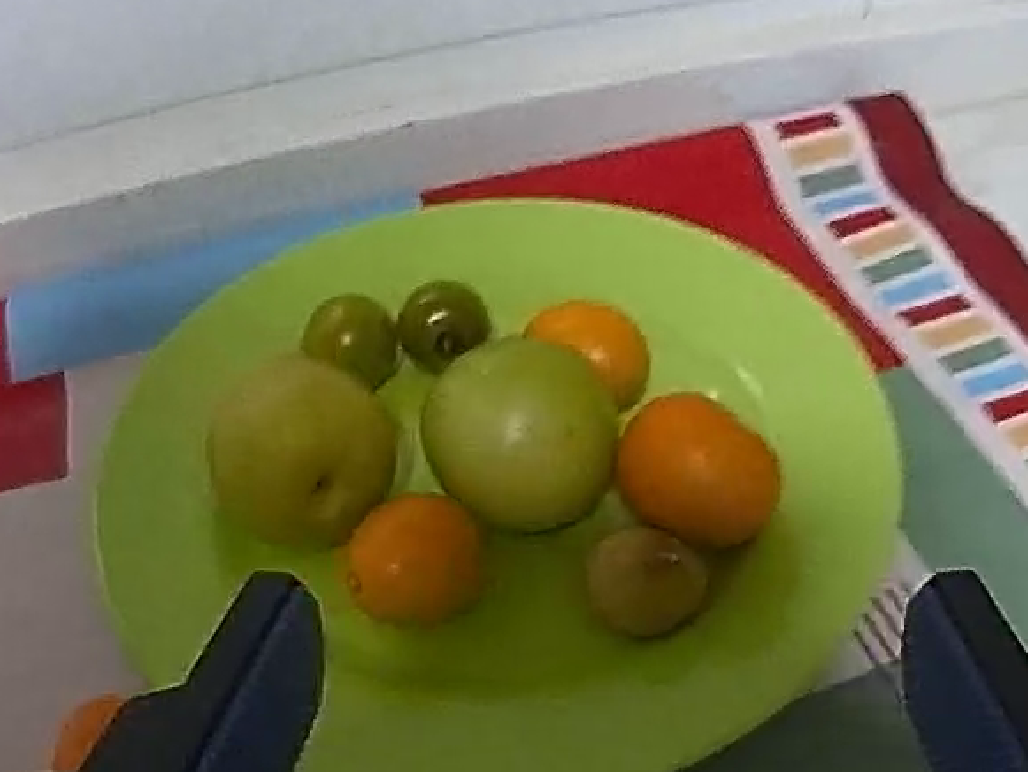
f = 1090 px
Held up at the same distance, which would hide a larger area of the wall behind it, the orange at pixel (699,468) or the green plate at pixel (492,709)?
1: the green plate
2: the orange

1

If the green plate at pixel (492,709) and the orange at pixel (699,468) were each packed in a box cut exactly to size, which box would the orange at pixel (699,468) go into, the smaller box or the bigger box?
1: the smaller box
2: the bigger box

1

